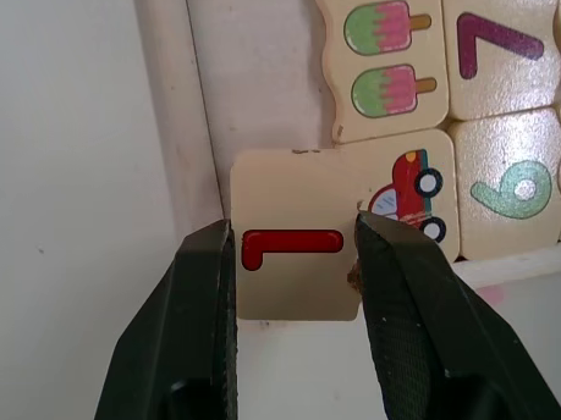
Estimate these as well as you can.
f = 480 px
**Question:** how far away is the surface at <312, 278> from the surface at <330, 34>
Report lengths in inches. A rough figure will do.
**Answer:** Roughly 2 inches in a straight line.

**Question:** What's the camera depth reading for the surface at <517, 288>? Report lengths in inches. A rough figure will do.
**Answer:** Looks like 5 inches.

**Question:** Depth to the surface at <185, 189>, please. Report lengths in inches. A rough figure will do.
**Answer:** The camera is 4 inches from the surface at <185, 189>.

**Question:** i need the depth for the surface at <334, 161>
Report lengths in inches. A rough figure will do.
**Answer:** Depth: 4 inches.

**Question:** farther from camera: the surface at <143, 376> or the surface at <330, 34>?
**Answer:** The surface at <330, 34>, by depth.

